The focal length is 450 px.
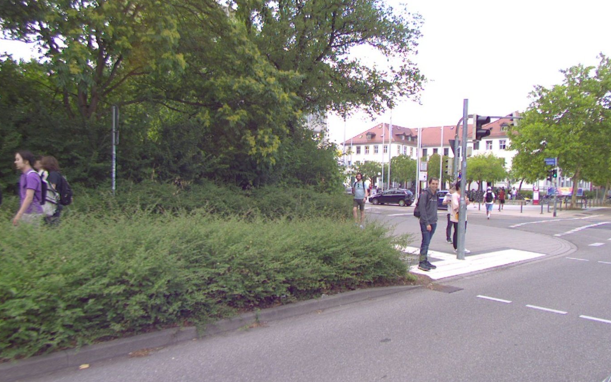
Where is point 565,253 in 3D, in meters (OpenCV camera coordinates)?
(6.54, 1.52, 11.58)

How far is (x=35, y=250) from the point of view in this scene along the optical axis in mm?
3905

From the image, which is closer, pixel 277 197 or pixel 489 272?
pixel 489 272

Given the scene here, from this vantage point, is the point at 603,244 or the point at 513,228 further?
the point at 513,228

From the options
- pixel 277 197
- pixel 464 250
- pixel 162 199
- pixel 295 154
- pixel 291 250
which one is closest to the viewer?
pixel 291 250

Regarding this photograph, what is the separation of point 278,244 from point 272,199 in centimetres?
801

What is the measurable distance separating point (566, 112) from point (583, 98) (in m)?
1.63

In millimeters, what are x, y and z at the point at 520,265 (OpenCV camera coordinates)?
(4458, 1486, 9496)

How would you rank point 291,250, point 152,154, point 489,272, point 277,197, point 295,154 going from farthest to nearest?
point 295,154 > point 277,197 > point 152,154 > point 489,272 > point 291,250

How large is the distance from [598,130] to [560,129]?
3.51m

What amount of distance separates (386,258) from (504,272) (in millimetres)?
3100

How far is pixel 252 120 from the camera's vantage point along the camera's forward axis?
16.2 meters

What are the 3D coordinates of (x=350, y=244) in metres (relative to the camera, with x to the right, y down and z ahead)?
(0.65, 0.75, 6.55)

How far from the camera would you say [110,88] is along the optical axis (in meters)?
14.6

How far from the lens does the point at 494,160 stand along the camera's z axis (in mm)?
58622

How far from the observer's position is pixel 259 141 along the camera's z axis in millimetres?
13822

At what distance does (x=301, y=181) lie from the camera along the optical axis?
17255mm

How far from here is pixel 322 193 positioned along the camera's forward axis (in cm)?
1545

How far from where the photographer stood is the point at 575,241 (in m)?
15.0

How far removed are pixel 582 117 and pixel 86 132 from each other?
3670 centimetres

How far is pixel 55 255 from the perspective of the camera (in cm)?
418

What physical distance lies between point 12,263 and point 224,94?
10.7 meters

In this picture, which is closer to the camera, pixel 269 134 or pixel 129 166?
pixel 129 166
